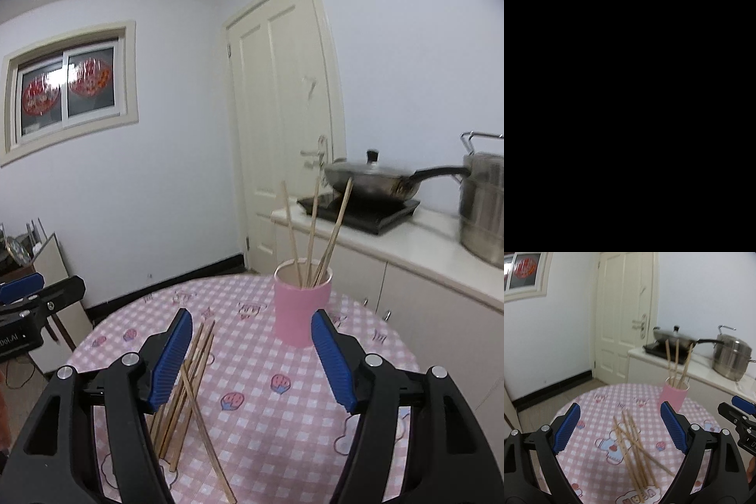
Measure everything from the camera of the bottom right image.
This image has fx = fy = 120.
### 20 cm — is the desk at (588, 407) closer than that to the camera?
no

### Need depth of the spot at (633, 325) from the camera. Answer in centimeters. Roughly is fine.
Somewhere near 117 cm.

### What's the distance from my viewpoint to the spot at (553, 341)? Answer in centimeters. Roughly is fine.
Estimated at 120 cm.

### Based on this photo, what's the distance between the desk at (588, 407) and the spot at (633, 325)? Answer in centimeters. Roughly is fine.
Somewhere around 104 cm.

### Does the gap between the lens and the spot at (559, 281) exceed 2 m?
no

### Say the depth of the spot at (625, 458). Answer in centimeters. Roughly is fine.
Somewhere near 24 cm.

